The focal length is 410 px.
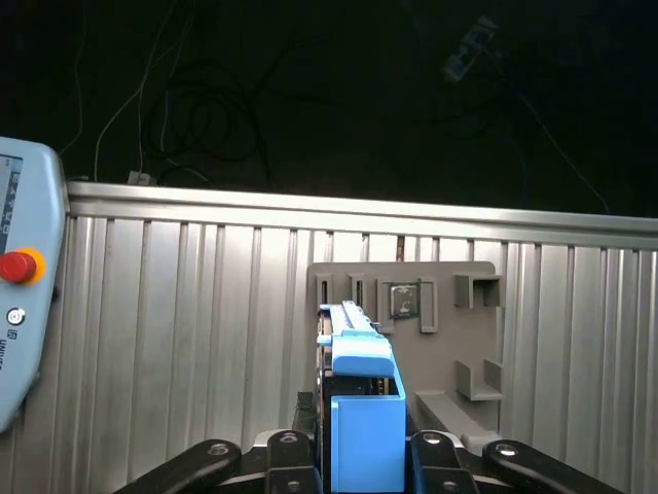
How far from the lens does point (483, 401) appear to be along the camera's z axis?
0.447m

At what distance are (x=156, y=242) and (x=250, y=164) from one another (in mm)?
890

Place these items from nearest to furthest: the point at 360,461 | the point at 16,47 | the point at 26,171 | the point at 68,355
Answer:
the point at 360,461
the point at 26,171
the point at 68,355
the point at 16,47

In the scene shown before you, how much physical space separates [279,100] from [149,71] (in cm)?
42.0

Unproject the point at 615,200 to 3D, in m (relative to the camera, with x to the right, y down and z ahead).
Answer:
(0.958, -0.175, 1.345)

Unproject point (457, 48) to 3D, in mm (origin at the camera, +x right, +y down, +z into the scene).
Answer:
(418, -664, 1316)

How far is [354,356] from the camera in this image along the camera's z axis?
0.113 metres

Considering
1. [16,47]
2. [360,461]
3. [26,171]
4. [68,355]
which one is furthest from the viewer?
[16,47]

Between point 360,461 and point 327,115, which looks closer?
point 360,461

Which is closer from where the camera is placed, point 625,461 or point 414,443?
point 414,443

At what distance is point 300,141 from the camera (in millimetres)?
1293

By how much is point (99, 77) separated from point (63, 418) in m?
1.195

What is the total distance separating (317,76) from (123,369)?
111.7 centimetres

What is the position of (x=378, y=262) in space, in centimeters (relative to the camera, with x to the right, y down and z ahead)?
(5.5, 1.1, 44.6)

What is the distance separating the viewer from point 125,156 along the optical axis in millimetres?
1264

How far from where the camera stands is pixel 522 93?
1.332 meters

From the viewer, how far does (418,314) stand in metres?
0.441

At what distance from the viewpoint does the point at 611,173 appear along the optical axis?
53.08 inches

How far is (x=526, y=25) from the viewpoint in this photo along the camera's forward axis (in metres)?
1.334

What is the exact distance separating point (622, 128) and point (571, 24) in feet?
1.276

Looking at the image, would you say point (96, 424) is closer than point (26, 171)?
No

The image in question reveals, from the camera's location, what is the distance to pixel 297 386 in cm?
44.4

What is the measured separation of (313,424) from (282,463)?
0.093 ft
